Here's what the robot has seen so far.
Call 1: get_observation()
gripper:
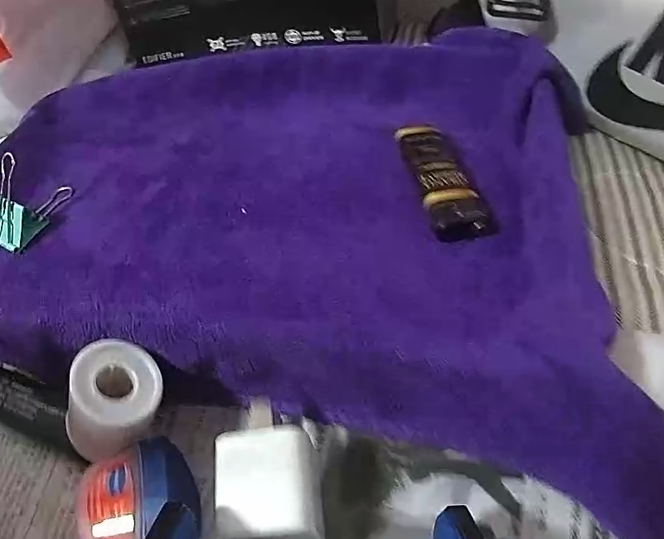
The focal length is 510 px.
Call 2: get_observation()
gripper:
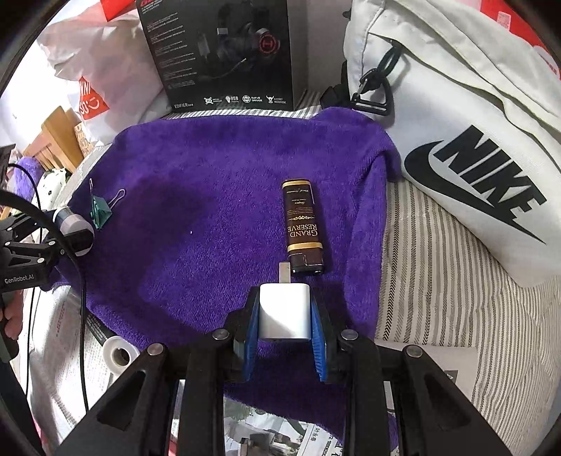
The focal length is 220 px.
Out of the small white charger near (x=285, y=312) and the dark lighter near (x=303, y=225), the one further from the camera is the dark lighter.
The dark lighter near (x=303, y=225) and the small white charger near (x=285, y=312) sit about 65 mm from each other.
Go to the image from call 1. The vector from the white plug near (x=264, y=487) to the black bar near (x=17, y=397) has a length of 116 mm.
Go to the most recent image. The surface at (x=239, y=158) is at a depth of 198 mm.
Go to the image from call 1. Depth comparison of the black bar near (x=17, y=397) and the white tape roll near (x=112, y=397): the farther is the black bar.
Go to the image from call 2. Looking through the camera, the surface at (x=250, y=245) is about 153 mm away.
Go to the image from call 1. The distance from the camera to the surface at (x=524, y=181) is 206 mm.
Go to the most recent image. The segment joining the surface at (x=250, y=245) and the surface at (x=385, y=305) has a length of 104 mm.
